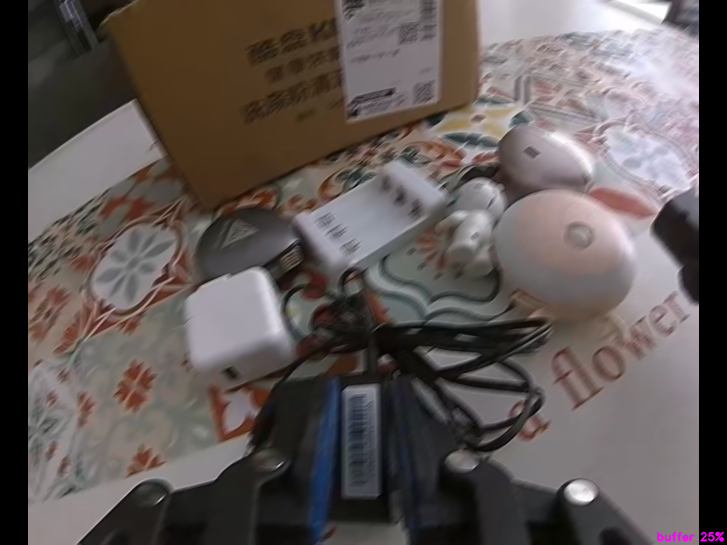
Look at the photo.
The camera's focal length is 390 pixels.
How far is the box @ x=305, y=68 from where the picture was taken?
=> 21.8 cm
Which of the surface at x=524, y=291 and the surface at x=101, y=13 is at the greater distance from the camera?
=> the surface at x=101, y=13
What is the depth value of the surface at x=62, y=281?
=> 25.5 cm
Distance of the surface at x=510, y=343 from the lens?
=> 13.6 cm
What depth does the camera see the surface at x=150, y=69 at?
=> 17.4 cm
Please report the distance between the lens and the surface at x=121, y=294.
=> 22.9 cm
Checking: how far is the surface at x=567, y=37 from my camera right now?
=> 39.7 cm
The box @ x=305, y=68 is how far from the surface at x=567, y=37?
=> 40.2 cm
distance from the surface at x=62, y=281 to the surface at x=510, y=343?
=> 32.9 cm
